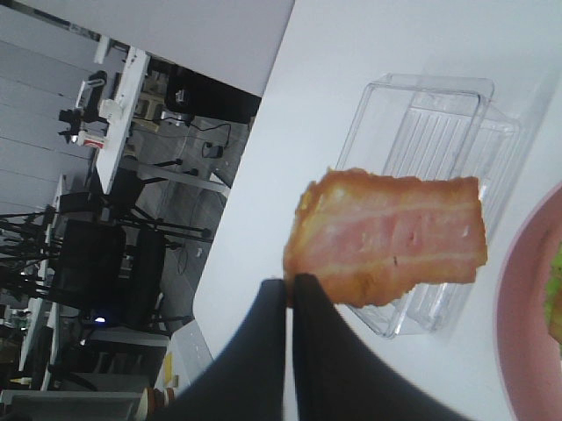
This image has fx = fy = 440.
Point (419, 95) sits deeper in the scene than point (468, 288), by 8.9 cm.
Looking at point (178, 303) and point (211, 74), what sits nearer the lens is point (211, 74).
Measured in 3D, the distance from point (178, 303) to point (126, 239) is 63.4 cm.
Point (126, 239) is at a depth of 250.2 cm.
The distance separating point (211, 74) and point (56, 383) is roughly 224.0 cm.
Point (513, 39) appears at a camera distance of 34.4 cm.
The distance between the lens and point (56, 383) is 229.8 cm.
